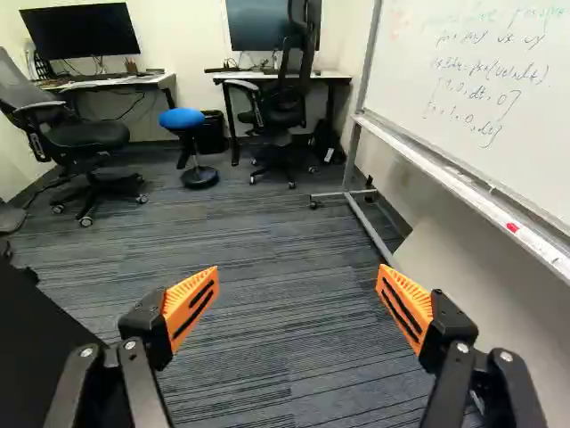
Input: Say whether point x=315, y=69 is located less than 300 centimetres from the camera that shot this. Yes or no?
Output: Yes
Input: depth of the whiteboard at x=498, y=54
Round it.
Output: Maybe 53 centimetres.
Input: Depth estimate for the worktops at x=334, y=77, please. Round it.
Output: The camera is 193 centimetres from the worktops at x=334, y=77.
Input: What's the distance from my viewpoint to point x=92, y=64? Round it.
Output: Roughly 189 centimetres.
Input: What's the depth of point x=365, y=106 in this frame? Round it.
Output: The camera is 123 centimetres from point x=365, y=106.
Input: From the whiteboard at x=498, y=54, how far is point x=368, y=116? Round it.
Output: About 70 centimetres apart.
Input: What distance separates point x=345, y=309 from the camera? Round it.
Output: Looks like 105 centimetres.
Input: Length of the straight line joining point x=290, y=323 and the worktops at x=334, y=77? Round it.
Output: Close to 208 centimetres.
